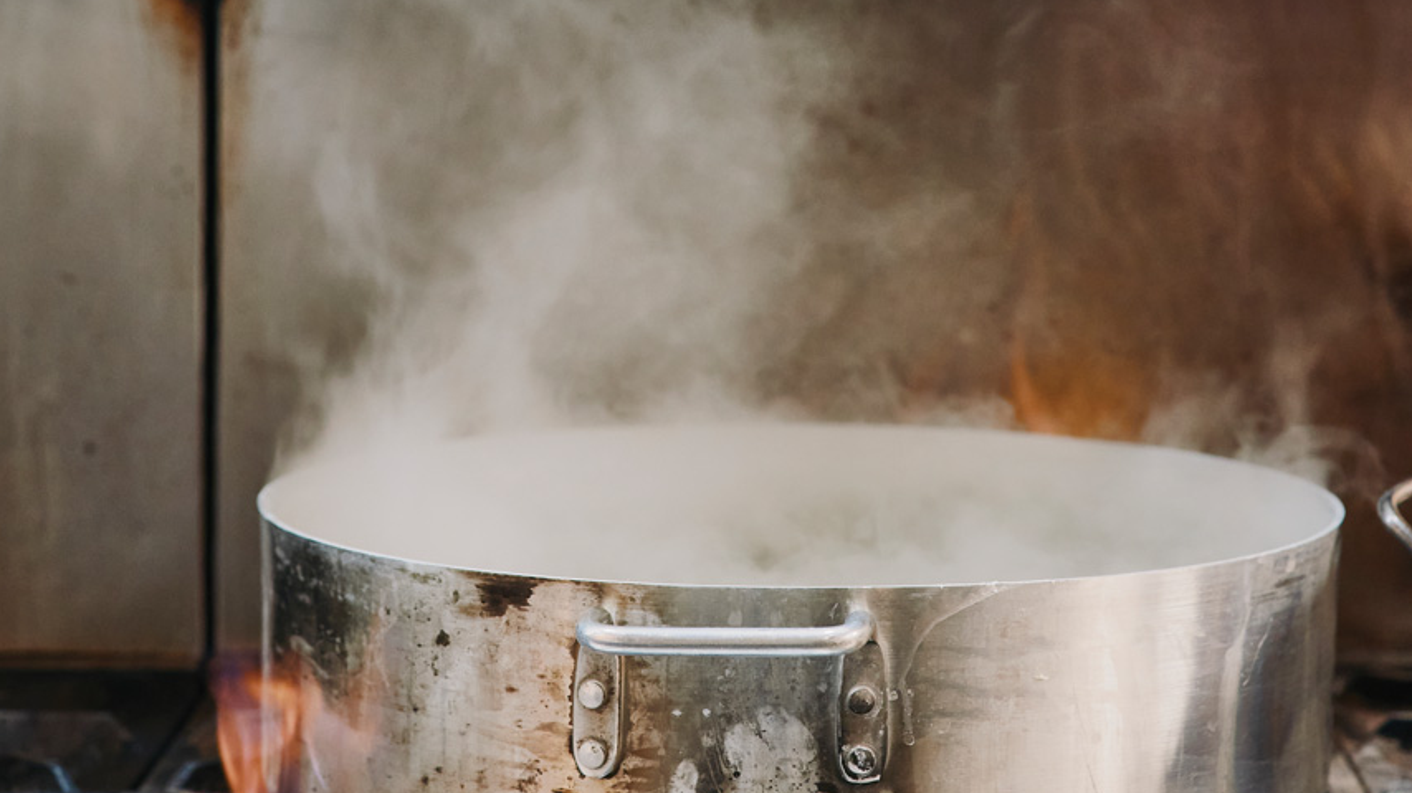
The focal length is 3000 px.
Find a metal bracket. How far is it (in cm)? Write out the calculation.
Position in the image: (597, 707)
Endpoints: (597, 610), (597, 780)
Size in the image = 780 - 610 = 170 px
Actual size ≈ 6.6 cm
Depth = focal length * actual size / size in the image = 3000 * 6.6 / 170 = 116.5 cm
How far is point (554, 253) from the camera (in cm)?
156.0
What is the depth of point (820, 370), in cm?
156.2
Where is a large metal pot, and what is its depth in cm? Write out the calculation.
Position in the image: (801, 666)
Endpoints: (268, 658), (1323, 666)
Size in the image = sqrt((1323 - 268)^2 + (666 - 658)^2) = 1055 px
Actual size ≈ 41.9 cm
Depth = focal length * actual size / size in the image = 3000 * 41.9 / 1055 = 119.1 cm
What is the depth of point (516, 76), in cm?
155.1
